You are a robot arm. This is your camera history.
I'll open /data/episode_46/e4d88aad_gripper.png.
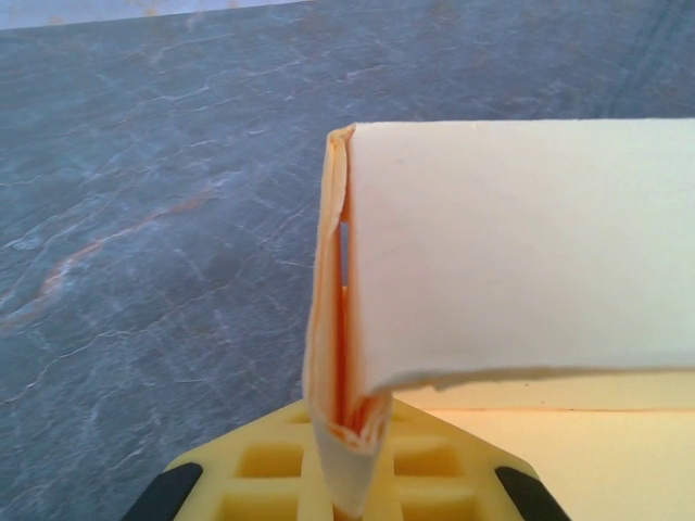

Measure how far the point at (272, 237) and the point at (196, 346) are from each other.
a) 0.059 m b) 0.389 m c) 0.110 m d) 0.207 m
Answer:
a)
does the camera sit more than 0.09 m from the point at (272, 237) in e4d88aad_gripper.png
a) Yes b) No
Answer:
a)
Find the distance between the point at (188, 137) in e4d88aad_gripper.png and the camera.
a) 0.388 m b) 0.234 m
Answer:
b)
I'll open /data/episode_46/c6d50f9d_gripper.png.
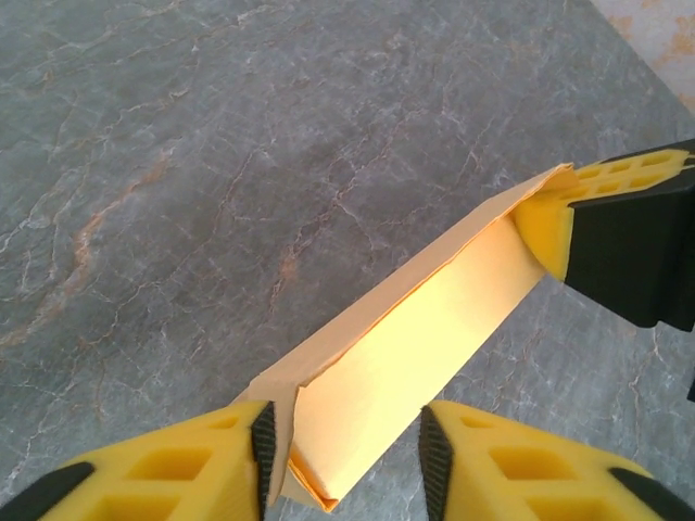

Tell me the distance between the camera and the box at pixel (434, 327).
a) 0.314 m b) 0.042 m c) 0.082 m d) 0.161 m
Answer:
d)
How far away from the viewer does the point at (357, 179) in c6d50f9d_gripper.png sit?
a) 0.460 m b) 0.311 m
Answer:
b)
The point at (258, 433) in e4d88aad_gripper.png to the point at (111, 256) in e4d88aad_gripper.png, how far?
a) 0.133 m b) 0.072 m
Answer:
a)
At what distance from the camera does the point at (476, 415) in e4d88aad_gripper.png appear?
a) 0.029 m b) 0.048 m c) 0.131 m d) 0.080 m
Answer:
c)
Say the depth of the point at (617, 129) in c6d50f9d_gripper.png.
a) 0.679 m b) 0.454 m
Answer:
b)
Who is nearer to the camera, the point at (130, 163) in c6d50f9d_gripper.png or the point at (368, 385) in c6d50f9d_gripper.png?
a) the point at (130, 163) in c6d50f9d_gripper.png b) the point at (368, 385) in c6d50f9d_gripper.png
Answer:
b)
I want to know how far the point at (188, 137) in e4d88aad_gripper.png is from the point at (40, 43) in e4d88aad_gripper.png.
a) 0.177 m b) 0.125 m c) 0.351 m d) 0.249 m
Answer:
a)
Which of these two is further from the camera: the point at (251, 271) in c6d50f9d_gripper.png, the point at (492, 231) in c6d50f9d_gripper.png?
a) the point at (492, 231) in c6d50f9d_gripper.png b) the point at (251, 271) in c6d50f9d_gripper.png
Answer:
b)
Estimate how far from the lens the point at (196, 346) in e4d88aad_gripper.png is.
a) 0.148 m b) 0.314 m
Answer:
a)
